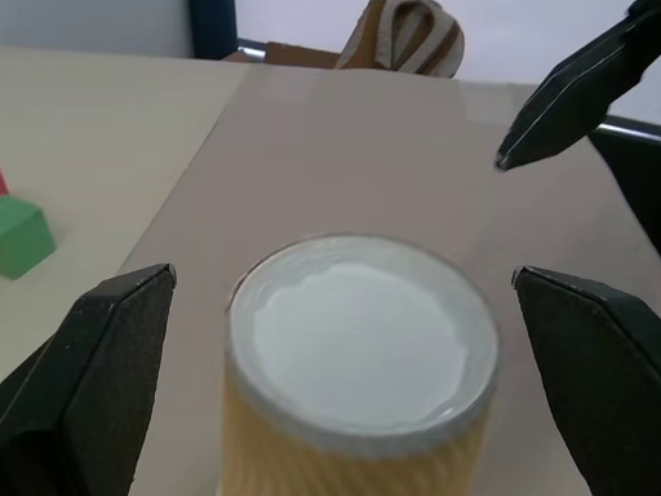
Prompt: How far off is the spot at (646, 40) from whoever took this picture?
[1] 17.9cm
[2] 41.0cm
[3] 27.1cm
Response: [1]

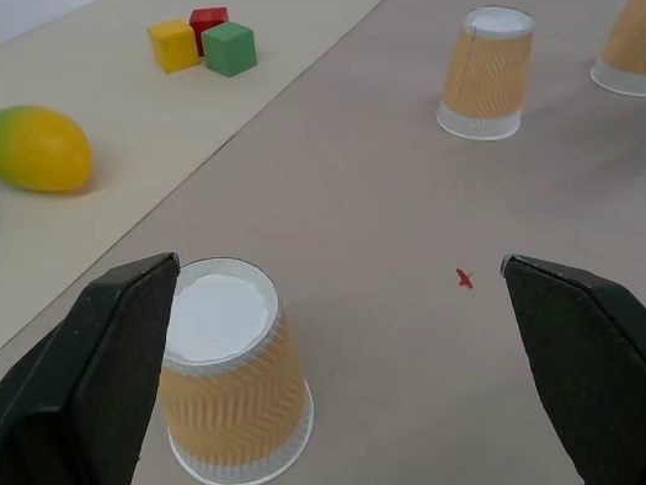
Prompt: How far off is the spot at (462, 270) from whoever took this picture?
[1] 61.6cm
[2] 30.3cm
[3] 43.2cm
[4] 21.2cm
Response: [2]

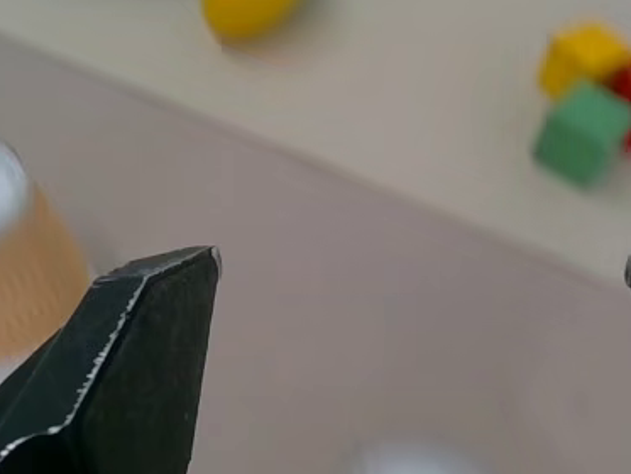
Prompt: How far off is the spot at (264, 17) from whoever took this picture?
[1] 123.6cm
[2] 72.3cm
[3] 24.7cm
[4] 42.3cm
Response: [4]

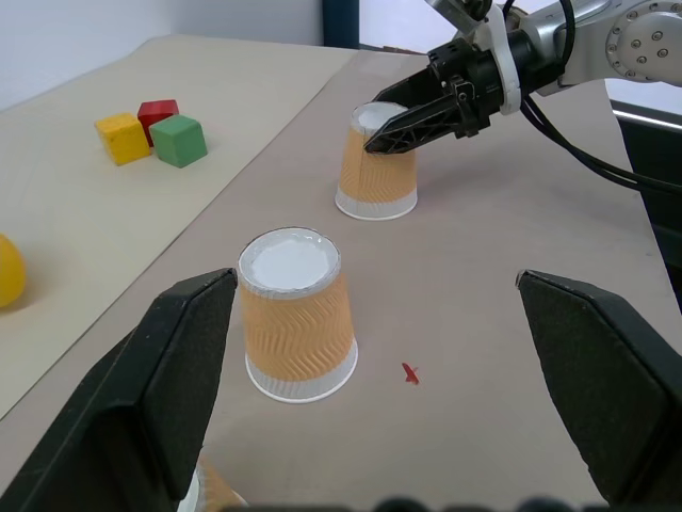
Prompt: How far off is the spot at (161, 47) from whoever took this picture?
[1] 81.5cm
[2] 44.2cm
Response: [1]

